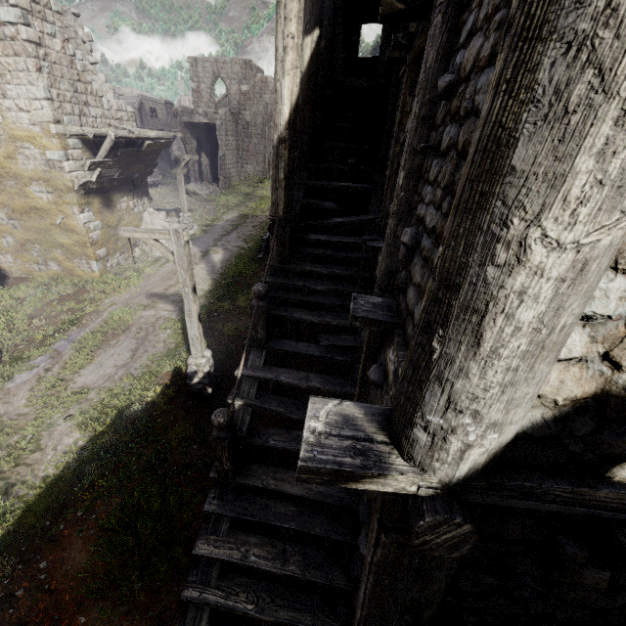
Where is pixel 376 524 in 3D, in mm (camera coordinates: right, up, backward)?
(411, -1380, -2039)

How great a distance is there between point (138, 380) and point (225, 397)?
8.97 ft

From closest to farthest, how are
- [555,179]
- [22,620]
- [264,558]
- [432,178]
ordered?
[555,179] < [432,178] < [264,558] < [22,620]

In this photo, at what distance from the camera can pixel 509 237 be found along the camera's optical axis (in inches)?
41.8

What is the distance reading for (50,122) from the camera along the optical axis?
11953mm

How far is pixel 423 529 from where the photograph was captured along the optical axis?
4.82 ft

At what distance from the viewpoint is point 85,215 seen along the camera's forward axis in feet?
45.5

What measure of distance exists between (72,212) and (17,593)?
13471 millimetres

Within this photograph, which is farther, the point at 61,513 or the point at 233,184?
the point at 233,184

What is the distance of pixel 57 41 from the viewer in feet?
39.3

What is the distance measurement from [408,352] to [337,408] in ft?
1.95

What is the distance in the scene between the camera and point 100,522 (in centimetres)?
610

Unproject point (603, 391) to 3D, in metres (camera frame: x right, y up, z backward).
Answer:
(1.25, -0.34, -1.35)

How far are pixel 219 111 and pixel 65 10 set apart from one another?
14359 millimetres

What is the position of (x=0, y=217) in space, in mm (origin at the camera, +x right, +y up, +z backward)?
(-13838, 4223, -13859)

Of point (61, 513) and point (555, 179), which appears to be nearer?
point (555, 179)

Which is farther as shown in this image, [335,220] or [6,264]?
[6,264]

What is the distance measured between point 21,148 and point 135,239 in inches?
234

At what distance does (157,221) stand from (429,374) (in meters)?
20.9

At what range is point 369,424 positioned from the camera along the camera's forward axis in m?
1.83

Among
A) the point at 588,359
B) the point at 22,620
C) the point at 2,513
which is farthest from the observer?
the point at 2,513

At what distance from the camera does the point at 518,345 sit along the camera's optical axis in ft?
3.84

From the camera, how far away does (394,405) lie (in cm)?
172
